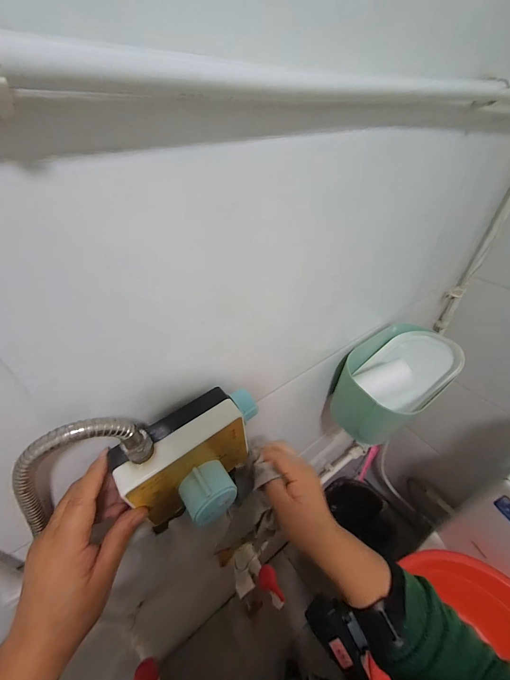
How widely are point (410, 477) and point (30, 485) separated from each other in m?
1.201

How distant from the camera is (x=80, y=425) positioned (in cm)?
18.9

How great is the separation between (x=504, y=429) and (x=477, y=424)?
62mm

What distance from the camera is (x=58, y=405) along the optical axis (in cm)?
20.5

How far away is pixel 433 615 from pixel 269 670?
1.032 m

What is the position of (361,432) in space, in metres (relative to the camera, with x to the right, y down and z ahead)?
(0.180, 0.157, 0.463)

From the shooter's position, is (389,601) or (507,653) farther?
(507,653)

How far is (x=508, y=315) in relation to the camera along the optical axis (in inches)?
25.70

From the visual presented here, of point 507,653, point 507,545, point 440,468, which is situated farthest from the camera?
point 440,468

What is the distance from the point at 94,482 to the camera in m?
0.228

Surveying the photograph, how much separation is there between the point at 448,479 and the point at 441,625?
0.840m

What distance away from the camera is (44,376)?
0.192 meters

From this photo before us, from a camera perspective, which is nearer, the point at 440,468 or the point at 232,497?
the point at 232,497

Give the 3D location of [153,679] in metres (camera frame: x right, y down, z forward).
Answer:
(-0.155, 0.516, 0.417)

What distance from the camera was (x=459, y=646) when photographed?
0.256 meters

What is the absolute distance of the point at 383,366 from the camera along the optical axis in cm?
48.4

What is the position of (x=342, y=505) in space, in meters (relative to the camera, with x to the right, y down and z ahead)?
(0.320, 0.605, 1.001)

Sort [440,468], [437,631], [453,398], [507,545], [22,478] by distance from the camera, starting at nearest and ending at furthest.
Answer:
[22,478], [437,631], [507,545], [453,398], [440,468]

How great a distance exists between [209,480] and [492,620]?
80.1cm

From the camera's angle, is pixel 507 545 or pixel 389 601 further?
pixel 507 545

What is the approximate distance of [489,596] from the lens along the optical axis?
600 millimetres

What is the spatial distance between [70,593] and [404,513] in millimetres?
1329

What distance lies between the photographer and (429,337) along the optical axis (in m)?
0.517
